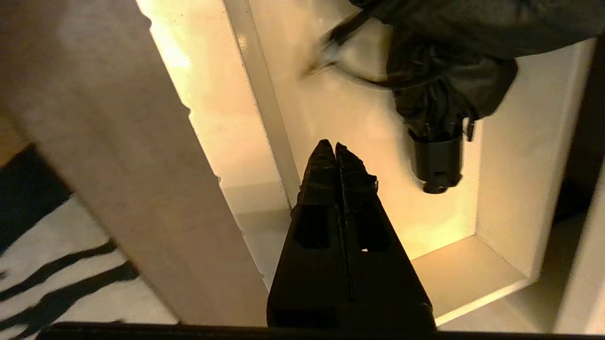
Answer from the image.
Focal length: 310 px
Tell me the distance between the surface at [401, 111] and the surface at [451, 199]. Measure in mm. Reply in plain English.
131mm or so.
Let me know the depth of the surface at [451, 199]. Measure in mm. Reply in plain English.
Looks like 294mm.
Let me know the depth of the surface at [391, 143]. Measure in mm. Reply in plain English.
I'd estimate 244mm.
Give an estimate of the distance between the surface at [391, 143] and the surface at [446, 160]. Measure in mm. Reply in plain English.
approx 43mm
